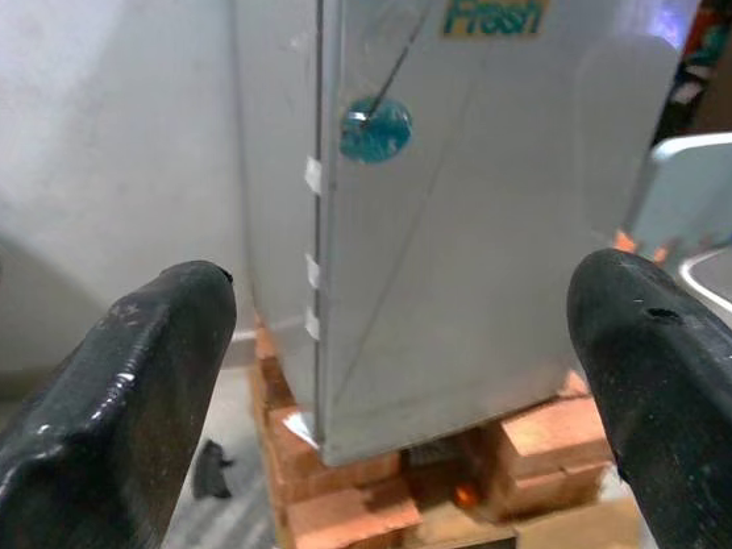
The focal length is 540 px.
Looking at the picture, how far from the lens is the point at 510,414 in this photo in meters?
0.873

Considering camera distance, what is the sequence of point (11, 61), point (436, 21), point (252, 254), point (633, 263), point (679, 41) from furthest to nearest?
point (252, 254)
point (11, 61)
point (679, 41)
point (436, 21)
point (633, 263)

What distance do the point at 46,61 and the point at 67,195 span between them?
21.5 centimetres

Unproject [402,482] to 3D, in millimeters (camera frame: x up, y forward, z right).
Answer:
(-345, 894, 60)

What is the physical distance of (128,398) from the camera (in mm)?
61

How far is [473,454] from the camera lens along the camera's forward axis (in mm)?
953

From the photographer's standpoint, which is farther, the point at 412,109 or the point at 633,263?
the point at 412,109

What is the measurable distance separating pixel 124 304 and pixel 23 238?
99.3cm

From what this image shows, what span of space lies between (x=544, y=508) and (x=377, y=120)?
0.739 meters

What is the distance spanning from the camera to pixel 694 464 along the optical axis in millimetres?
65

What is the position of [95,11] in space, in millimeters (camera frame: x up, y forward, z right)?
(391, 781, -402)

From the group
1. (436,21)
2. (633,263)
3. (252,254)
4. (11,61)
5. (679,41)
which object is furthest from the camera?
(252,254)

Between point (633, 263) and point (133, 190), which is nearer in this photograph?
point (633, 263)

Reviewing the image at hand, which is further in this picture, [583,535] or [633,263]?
[583,535]

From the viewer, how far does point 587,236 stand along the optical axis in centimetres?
70.9

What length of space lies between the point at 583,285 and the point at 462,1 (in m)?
0.425

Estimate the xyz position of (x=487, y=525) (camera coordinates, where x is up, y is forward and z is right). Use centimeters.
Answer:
(-41.6, 89.0, 20.2)

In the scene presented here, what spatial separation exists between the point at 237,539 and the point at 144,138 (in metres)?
0.677

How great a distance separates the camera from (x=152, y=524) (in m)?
0.072

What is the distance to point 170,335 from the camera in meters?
0.072

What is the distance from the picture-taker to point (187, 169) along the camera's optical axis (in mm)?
943

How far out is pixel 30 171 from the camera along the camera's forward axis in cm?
85.8

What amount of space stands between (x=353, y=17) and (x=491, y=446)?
70.8cm
